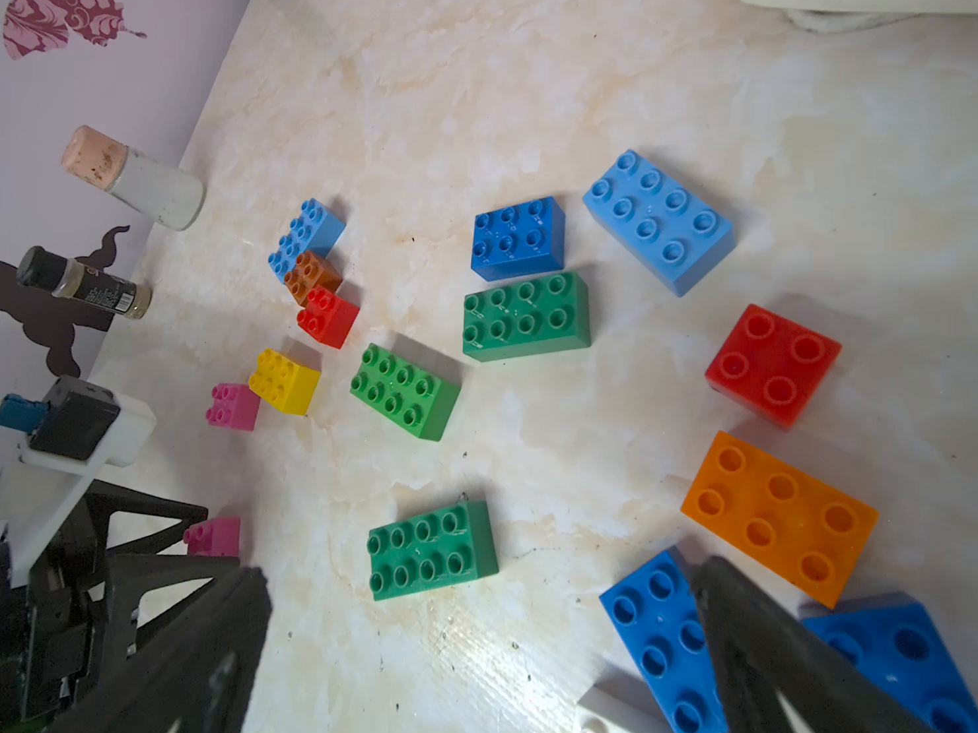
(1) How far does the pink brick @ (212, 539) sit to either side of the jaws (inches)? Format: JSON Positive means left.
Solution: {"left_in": 7.6}
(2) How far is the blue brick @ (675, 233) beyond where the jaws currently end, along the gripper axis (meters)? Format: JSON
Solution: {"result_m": 0.138}
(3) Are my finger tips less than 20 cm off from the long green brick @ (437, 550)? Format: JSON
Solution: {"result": true}
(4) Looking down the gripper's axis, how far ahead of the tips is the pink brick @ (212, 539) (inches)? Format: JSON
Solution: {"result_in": 6.2}
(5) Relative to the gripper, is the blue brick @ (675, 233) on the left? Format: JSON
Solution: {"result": false}
